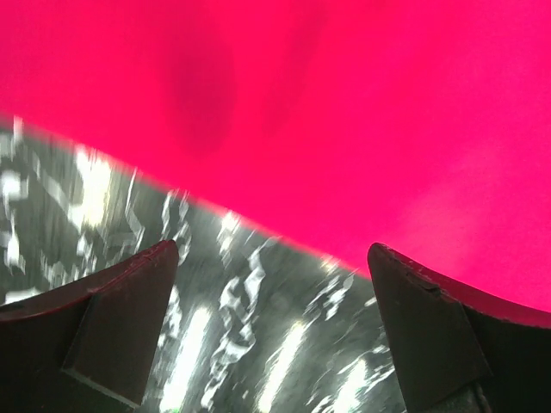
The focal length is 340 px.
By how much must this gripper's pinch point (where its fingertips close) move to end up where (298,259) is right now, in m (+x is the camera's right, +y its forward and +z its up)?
(0.017, 0.083, -0.015)

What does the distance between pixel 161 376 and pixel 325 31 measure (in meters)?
0.260

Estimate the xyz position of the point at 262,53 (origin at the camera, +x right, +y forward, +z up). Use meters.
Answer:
(-0.008, 0.171, 0.080)

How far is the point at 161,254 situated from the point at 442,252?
0.202 m

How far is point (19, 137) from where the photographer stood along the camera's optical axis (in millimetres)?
167

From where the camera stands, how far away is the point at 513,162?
22.8cm

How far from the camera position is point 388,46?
0.181m

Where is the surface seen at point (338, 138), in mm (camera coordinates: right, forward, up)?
(37, 199, 42)

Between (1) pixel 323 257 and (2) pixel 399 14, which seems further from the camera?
(1) pixel 323 257

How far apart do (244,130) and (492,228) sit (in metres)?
0.190

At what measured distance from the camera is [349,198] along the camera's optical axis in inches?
8.55

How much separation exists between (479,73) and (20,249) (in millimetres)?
288

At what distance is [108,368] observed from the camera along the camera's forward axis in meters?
0.091

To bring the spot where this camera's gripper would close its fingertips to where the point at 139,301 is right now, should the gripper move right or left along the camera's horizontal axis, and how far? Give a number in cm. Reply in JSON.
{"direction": "left", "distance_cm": 4.3}

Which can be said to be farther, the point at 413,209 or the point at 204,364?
the point at 204,364

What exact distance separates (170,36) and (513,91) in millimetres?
204

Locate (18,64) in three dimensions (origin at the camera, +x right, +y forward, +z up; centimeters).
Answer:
(-11.9, 15.3, 6.7)

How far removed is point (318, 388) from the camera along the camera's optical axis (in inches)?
11.67

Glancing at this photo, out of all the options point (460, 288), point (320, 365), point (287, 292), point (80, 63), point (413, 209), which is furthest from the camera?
point (320, 365)

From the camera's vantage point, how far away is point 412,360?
0.344 ft

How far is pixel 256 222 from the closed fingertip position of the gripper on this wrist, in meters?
0.066

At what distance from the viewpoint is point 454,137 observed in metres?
0.212

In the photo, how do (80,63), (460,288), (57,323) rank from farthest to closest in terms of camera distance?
(80,63) > (460,288) > (57,323)

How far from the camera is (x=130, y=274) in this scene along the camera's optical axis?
0.338 feet

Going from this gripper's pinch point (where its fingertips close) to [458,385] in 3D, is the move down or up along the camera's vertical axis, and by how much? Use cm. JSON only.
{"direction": "down", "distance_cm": 2.2}

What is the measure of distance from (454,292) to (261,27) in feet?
0.483

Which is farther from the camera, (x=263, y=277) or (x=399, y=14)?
(x=263, y=277)
